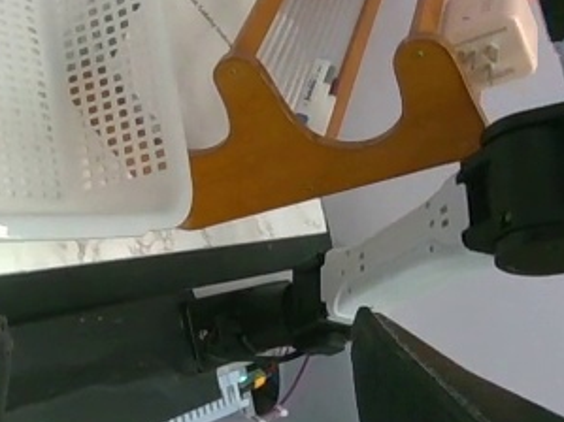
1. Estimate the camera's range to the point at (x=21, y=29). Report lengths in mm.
605
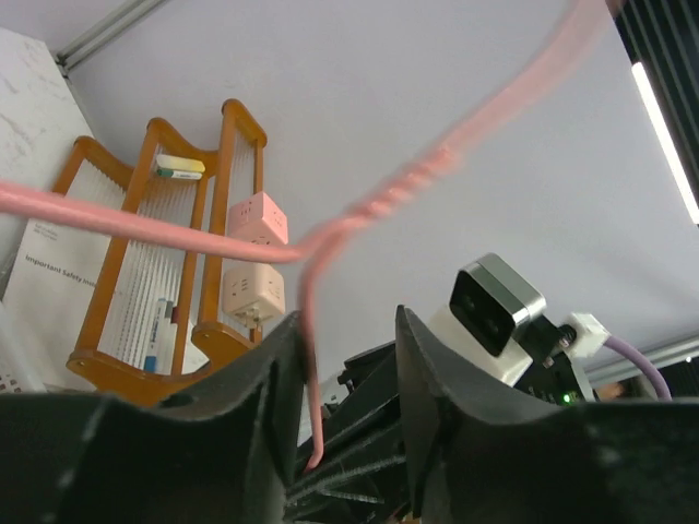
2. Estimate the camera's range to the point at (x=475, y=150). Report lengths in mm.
767
